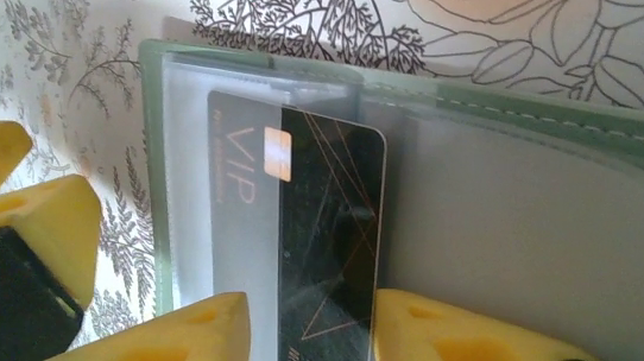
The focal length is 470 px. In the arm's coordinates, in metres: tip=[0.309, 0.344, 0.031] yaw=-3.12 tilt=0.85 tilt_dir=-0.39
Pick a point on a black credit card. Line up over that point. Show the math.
Black credit card: at (317, 165)
Spot straight below the gripper: (350, 292)
Gap right in the image ≈ -0.009 m
Gap up in the image ≈ 0.027 m
Image right, in the arm's axes = (cos(yaw), sin(yaw)) = (cos(-3.12), sin(-3.12)) = (-1.000, -0.022)
Image up, in the arm's axes = (-sin(yaw), cos(yaw)) = (0.022, -1.000)
Move = gap right × image right + gap up × image up = -0.009 × (-1.000, -0.022) + 0.027 × (0.022, -1.000) = (0.010, -0.027) m
Goal = tip + move = (0.309, 0.344) + (0.010, -0.027) = (0.319, 0.317) m
Length of the move = √(0.010² + (-0.027)²) = 0.029 m
Lined up before the move (within 0.02 m)? 0.029 ≥ 0.02, so no
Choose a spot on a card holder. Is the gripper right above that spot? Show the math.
Card holder: at (531, 213)
Spot straight below the gripper: (350, 292)
Gap right in the image ≈ 0.036 m
Gap up in the image ≈ 0.024 m
Image right, in the arm's axes = (cos(yaw), sin(yaw)) = (cos(-3.12), sin(-3.12)) = (-1.000, -0.022)
Image up, in the arm's axes = (-sin(yaw), cos(yaw)) = (0.022, -1.000)
Move = gap right × image right + gap up × image up = 0.036 × (-1.000, -0.022) + 0.024 × (0.022, -1.000) = (-0.035, -0.025) m
Goal = tip + move = (0.309, 0.344) + (-0.035, -0.025) = (0.274, 0.319) m
Length of the move = √((-0.035)² + (-0.025)²) = 0.043 m
Lined up (within 0.02 m)? 0.043 ≥ 0.02, so no
